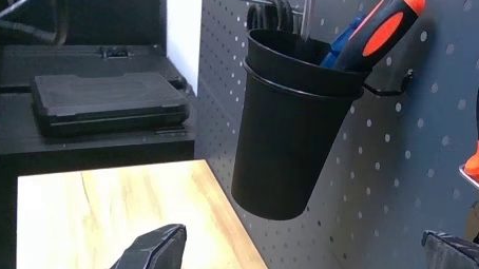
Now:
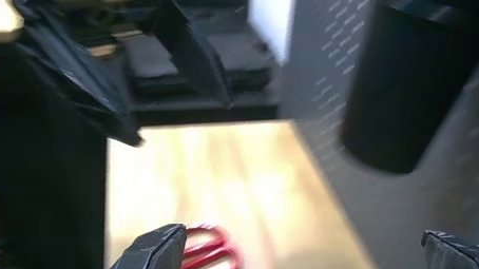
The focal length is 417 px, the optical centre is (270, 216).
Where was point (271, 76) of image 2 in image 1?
[188, 112]
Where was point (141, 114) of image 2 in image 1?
[55, 154]
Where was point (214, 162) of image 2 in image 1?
[129, 203]
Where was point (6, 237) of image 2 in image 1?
out of view
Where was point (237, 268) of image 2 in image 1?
out of view
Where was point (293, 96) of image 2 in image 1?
[206, 135]
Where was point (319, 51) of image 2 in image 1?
[226, 95]
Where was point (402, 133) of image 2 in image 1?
[284, 183]
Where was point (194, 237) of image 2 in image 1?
out of view
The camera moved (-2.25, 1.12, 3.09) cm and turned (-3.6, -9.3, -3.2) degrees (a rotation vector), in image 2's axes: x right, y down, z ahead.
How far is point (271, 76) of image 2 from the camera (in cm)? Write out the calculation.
Same point in image 1: (188, 112)
Lens distortion: small
With the camera's turn undone = (188, 112) rotated by (3.6, 9.3, 3.2) degrees = (262, 83)
Disparity in x = 262 − 271 = -9 px, too small to triangulate
Depth by eye ≈ 105.4 cm
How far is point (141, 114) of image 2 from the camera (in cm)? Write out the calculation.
Same point in image 1: (55, 154)
Lens distortion: small
With the camera's turn undone = (55, 154) rotated by (3.6, 9.3, 3.2) degrees = (137, 122)
Disparity in y = 122 − 114 = 8 px, too small to triangulate
Depth by eye ≈ 90.4 cm
